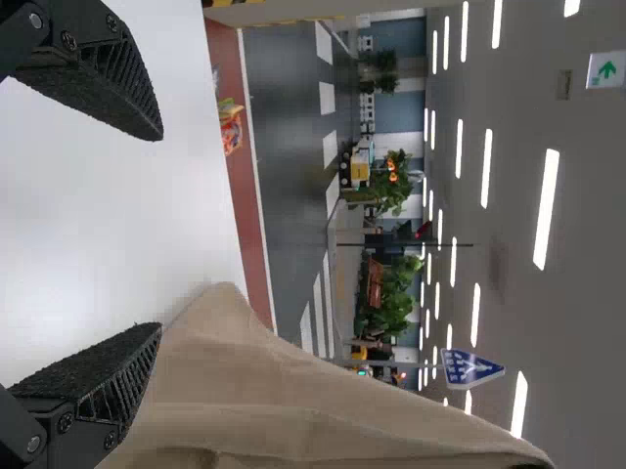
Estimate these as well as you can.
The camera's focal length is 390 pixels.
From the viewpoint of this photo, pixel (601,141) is 2.96 m away.
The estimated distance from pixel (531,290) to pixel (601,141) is 2.06 m.
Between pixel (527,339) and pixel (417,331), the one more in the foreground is pixel (527,339).
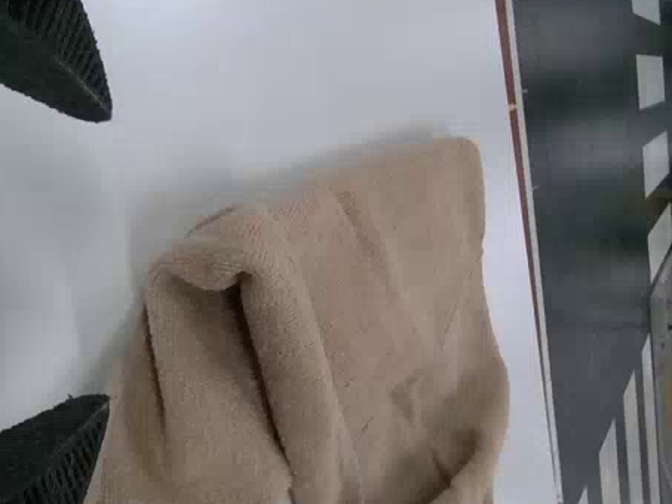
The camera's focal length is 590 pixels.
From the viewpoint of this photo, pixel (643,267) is 5.81 m away.
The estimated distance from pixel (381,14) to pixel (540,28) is 3.32 m.
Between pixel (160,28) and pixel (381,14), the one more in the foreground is pixel (160,28).
